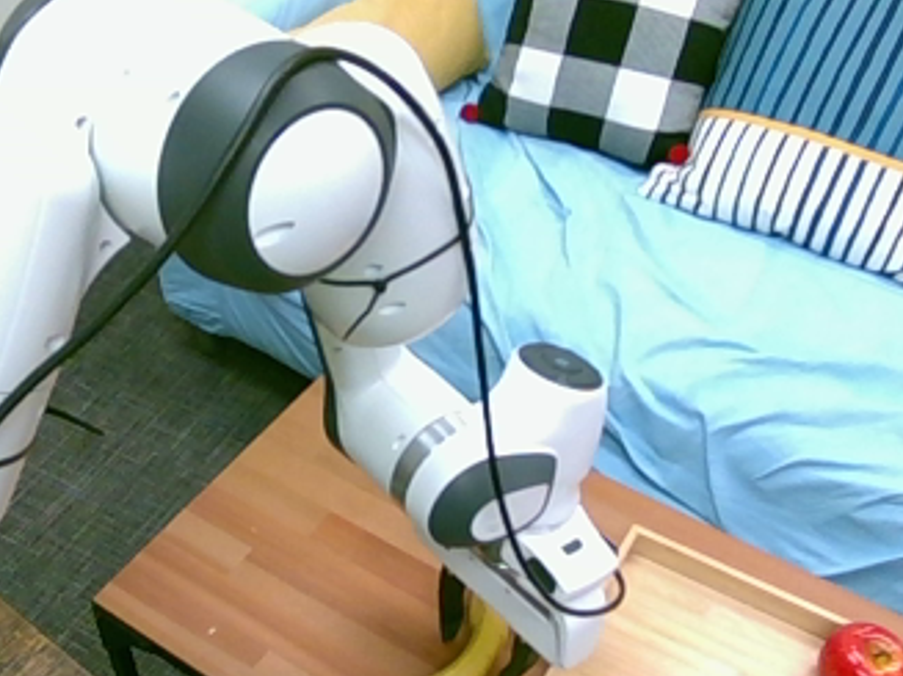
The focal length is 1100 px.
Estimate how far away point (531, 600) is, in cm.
92.0
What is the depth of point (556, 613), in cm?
89.3
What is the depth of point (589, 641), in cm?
90.4
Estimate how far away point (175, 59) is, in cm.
46.0
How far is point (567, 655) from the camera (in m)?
0.897
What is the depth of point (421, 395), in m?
0.828
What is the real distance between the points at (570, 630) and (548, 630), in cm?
3.2
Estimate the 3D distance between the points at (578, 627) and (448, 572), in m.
0.164
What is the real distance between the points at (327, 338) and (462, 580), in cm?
33.1
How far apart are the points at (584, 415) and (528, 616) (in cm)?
20.1
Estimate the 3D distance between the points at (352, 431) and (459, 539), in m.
0.119
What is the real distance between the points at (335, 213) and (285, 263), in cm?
2.9
